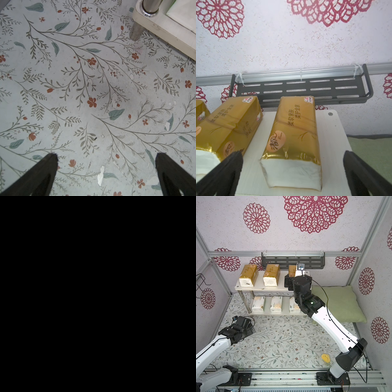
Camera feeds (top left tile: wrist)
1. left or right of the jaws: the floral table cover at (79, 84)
left
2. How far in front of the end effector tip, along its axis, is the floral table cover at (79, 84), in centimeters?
13.3 centimeters
